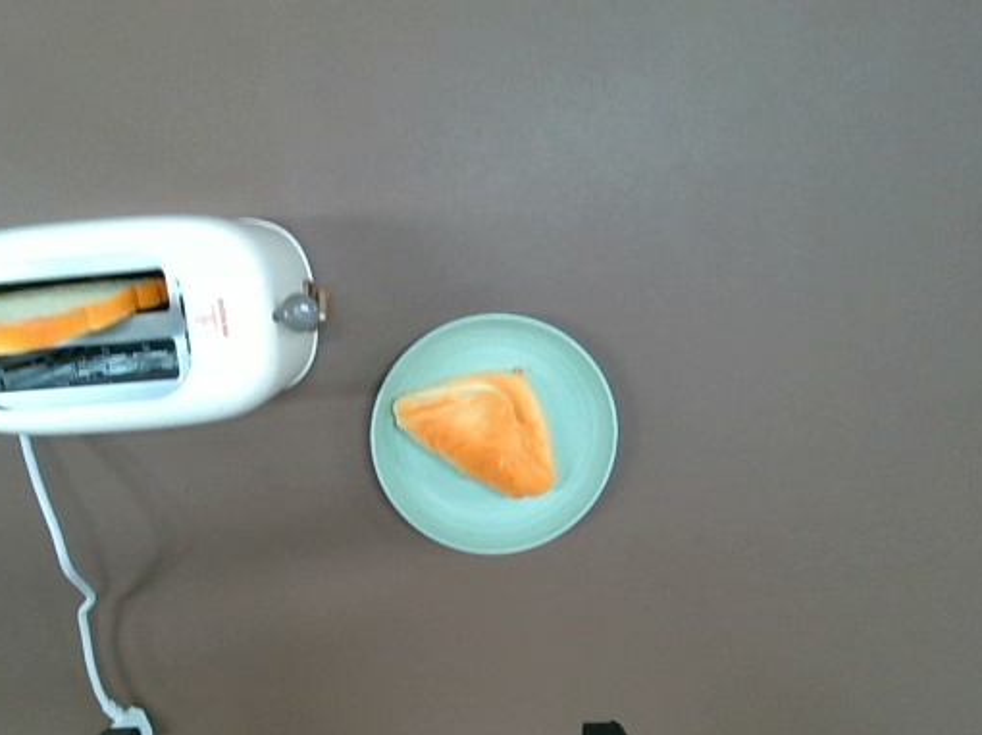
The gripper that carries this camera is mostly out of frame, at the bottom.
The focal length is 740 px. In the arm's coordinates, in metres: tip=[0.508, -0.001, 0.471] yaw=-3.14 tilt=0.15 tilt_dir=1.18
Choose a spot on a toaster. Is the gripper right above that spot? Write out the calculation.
Toaster: pixel (230, 341)
Where the gripper would land: (438, 377)
Offset right in the picture ≈ -0.120 m
Offset up in the picture ≈ 0.048 m
Picture right, in the arm's axes = (cos(yaw), sin(yaw)) = (cos(-3.14), sin(-3.14)) = (-1.000, -0.002)
Picture up, in the arm's axes = (-sin(yaw), cos(yaw)) = (0.002, -1.000)
Move = offset right × picture right + offset up × picture up = -0.120 × (-1.000, -0.002) + 0.048 × (0.002, -1.000) = (0.120, -0.048) m
Goal = tip + move = (0.508, -0.001) + (0.120, -0.048) = (0.628, -0.049) m
Length of the move = √(0.120² + (-0.048)²) = 0.129 m
Lined up (within 0.02 m)? 0.129 ≥ 0.02, so no
